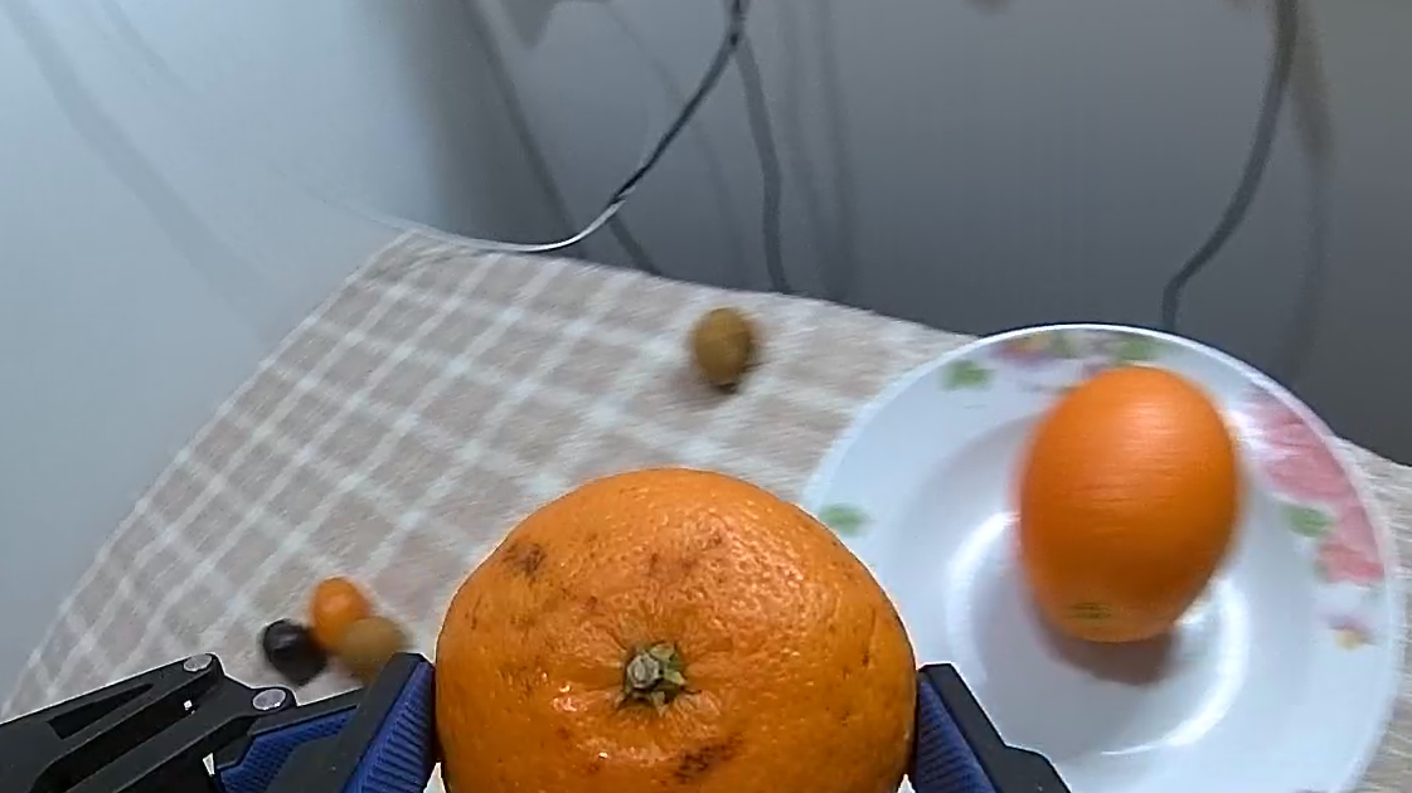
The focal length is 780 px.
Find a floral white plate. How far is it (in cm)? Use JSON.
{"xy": [1228, 734], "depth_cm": 15.5}
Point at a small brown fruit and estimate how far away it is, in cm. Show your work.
Position in the image: (724, 336)
Opposite edges: (724, 307), (724, 388)
Size in pixels = 388 - 307 = 81 px
True size: about 3.2 cm
Depth = focal length * true size / size in pixels = 780 * 3.2 / 81 = 30.8 cm
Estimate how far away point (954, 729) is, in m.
0.096
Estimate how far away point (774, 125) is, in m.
0.435
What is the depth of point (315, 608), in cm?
27.4
